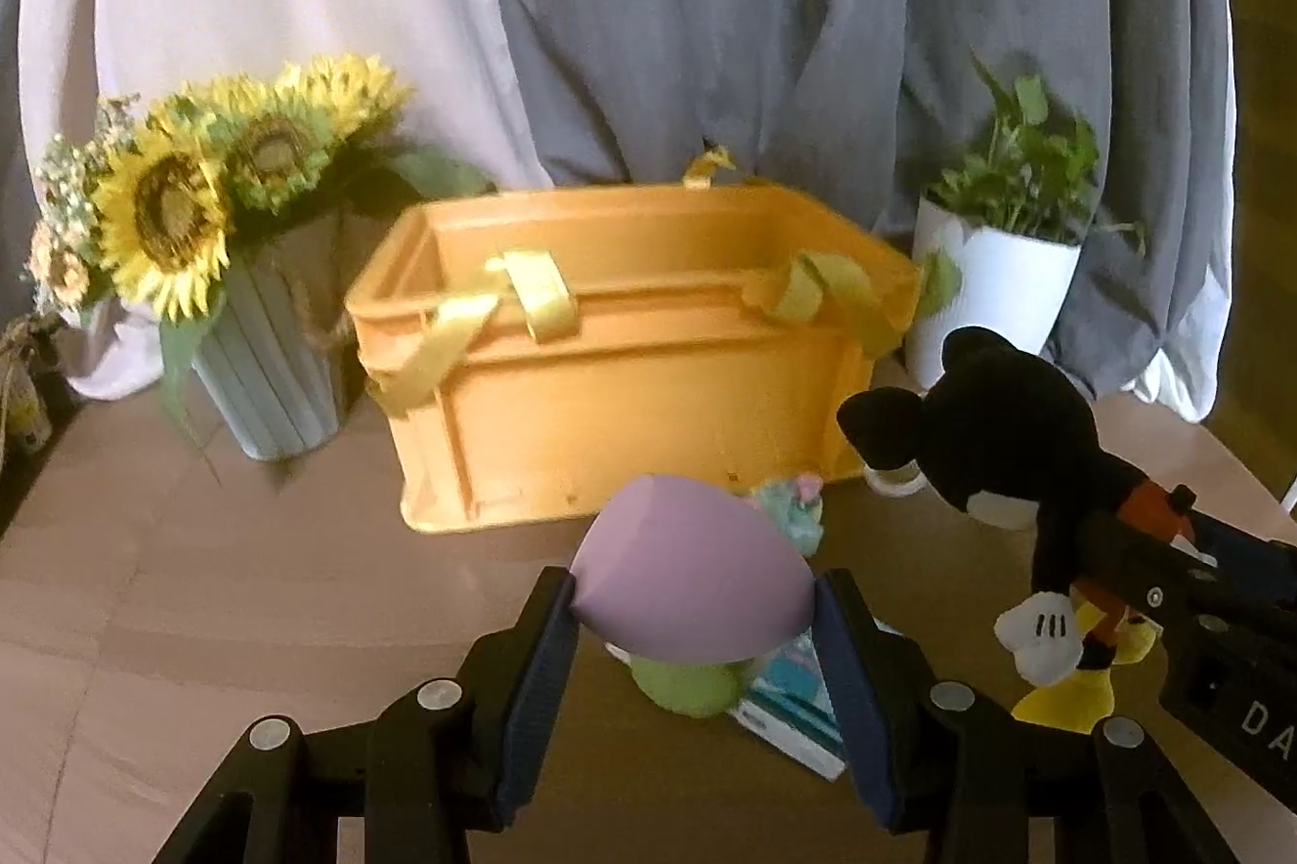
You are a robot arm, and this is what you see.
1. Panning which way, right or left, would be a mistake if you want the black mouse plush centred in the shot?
left
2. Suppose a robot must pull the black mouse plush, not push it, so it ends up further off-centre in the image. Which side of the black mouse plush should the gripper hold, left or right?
right
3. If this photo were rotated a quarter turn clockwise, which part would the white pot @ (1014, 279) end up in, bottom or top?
bottom
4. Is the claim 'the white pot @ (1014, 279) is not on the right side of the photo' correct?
no
